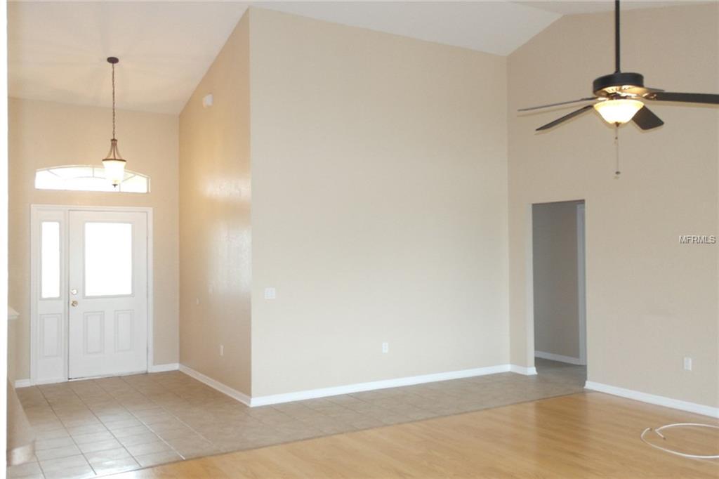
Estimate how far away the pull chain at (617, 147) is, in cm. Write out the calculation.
Edge pixels: (616, 123), (617, 177)
True size ≈ 31.9 cm
Size in pixels = √((617 − 616)² + (177 − 123)²) = 54 px
Focal length ≈ 600 px
Distance = focal length × true size ÷ size in pixels = 600 × 31.9 ÷ 54 = 354.4 cm
